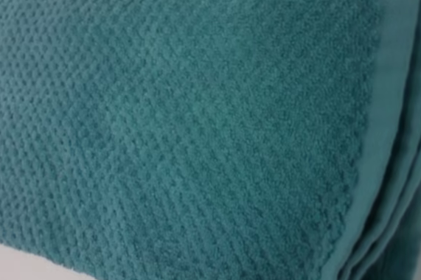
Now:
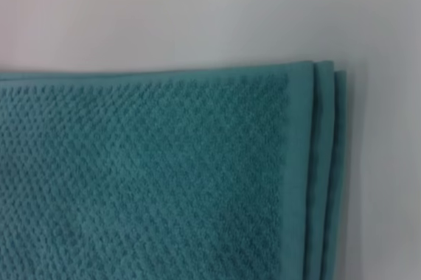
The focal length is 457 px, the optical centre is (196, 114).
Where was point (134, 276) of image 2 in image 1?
[173, 184]
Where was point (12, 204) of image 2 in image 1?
[30, 101]
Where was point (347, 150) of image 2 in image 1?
out of view
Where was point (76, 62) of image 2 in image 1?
out of view
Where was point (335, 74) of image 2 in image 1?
out of view
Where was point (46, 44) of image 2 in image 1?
out of view
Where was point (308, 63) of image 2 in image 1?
out of view
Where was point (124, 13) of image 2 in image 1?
out of view
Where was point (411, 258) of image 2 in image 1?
out of view
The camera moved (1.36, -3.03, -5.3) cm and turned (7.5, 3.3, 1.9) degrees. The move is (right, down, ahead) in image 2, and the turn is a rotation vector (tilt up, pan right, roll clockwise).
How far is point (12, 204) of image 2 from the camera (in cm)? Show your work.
In image 1: (30, 101)
Lens distortion: small
Corrected for the turn = (30, 101) rotated by (-7.5, -3.3, -1.9) degrees = (-1, 168)
Shift in y = 168 - 204 = -36 px
Pixels from centre = 168 - 114 = 54 px
Depth = (focal length * move down - pixels from centre * move ahead) / shift = (457 * (-3.03) - 54 * (-5.3)) / (-36) = (-1384.71 - (-286.2)) / (-36) = -1098.51 / (-36) = 30.5 cm
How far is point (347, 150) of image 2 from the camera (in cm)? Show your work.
In image 1: out of view, so can't triangulate
Depth by eye ~ 24.5 cm
